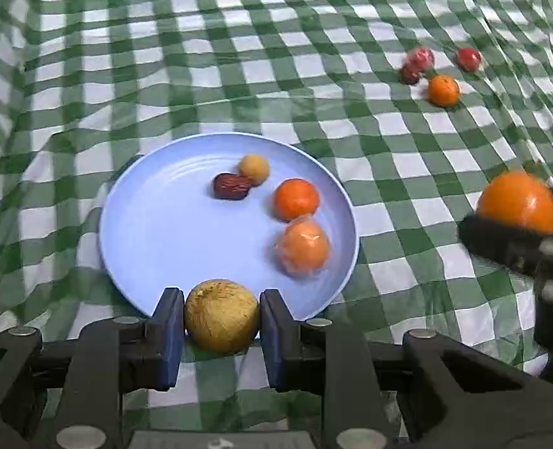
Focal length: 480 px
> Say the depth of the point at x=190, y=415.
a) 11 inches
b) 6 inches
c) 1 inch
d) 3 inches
a)
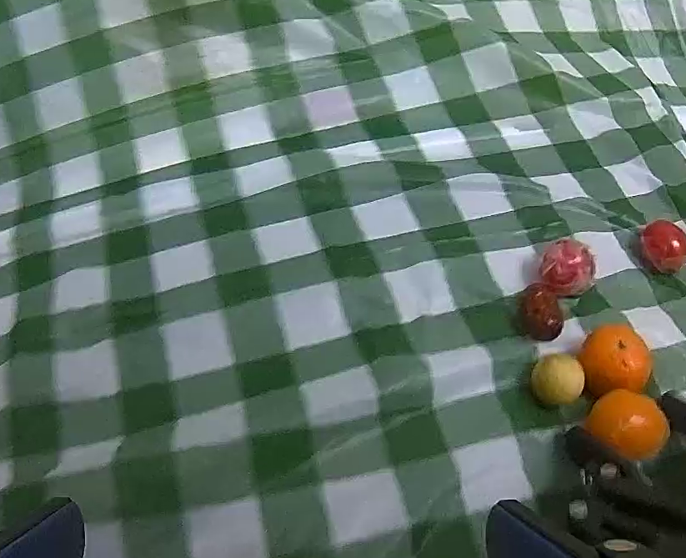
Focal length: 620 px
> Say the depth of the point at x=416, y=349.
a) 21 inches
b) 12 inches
b)
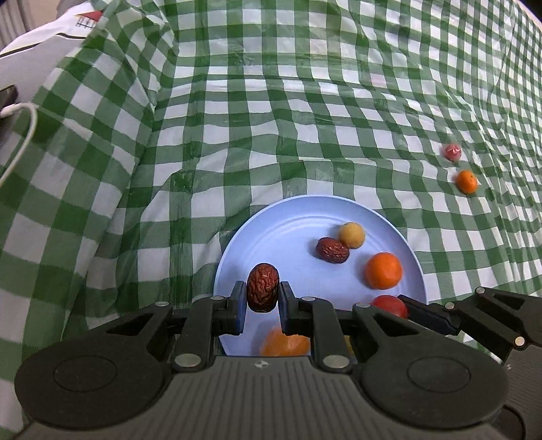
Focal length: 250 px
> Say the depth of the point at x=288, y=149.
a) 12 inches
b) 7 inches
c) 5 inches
a)
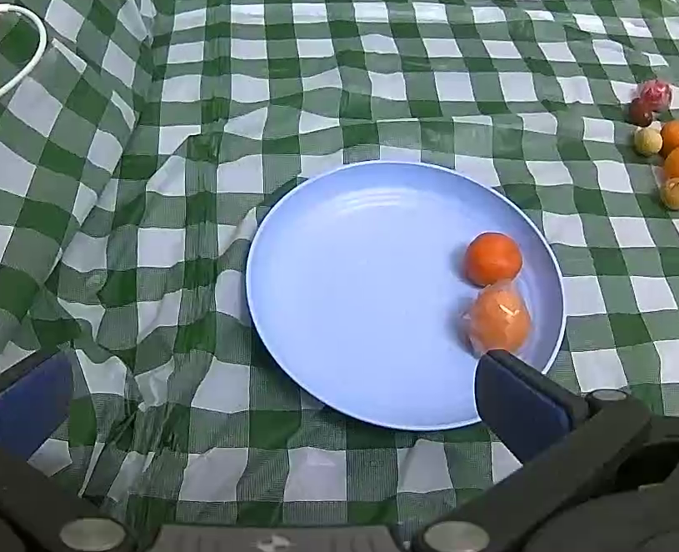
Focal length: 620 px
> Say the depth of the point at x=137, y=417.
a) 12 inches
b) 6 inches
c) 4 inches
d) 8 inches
a)
